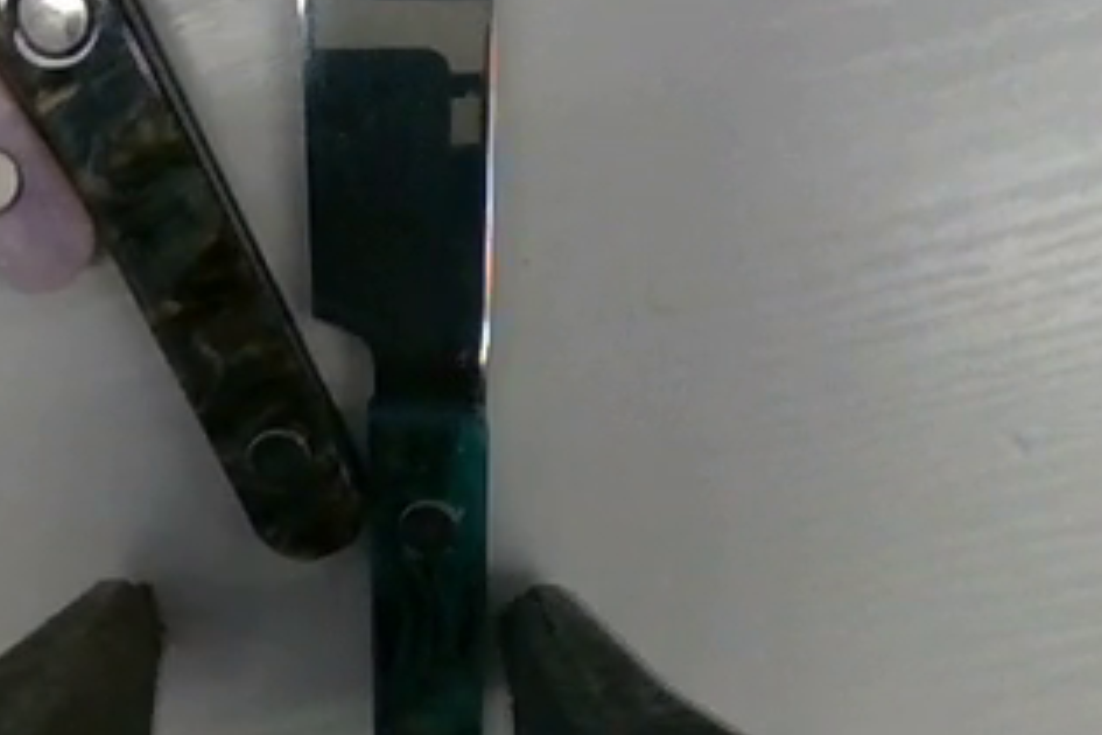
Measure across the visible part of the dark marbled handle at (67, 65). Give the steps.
Actual size ≈ 1.3 cm
Opposite edges: (17, 90), (149, 26)
Size in pixels = √((149 − 17)² + (90 − 26)²) = 147 px
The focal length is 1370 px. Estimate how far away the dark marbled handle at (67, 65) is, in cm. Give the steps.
Depth = focal length × actual size / size in pixels = 1370 × 1.3 / 147 = 12.1 cm
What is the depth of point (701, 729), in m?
0.098
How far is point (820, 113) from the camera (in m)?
0.128
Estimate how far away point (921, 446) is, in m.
0.141
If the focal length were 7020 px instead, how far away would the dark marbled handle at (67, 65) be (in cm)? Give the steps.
Depth = focal length × actual size / size in pixels = 7020 × 1.3 / 147 = 62.1 cm
